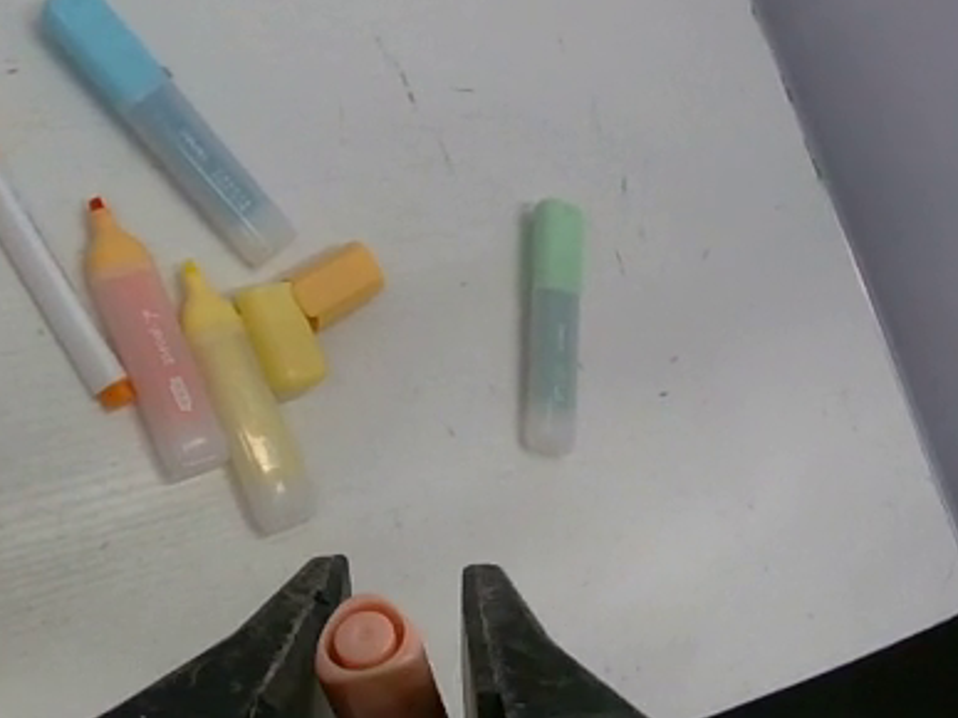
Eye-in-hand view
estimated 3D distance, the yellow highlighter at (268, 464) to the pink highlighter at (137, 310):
2.8 inches
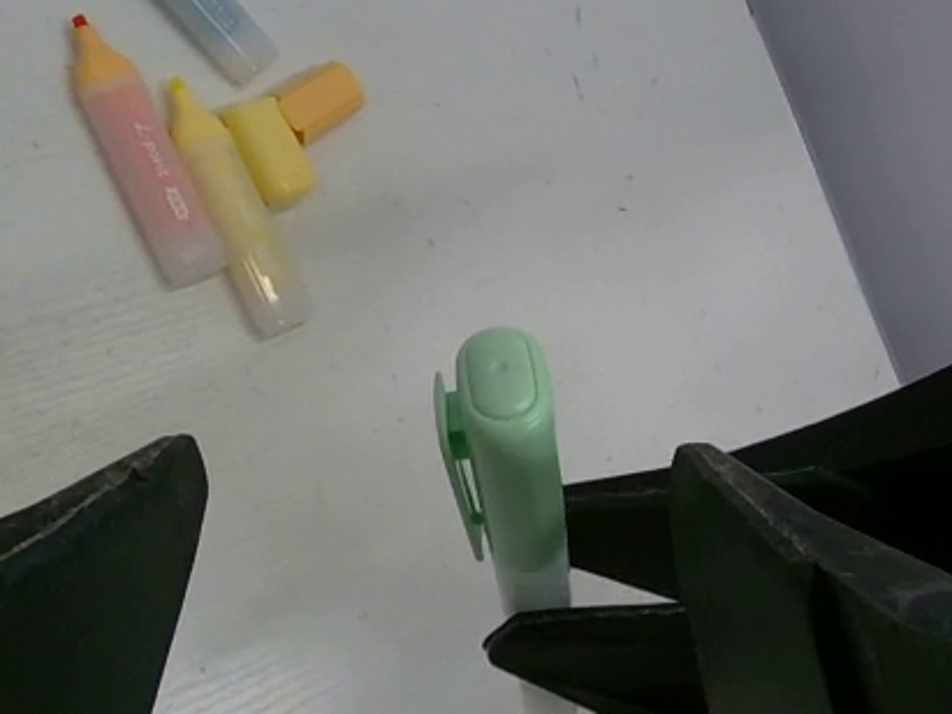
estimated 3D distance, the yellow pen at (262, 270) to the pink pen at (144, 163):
2.2 inches
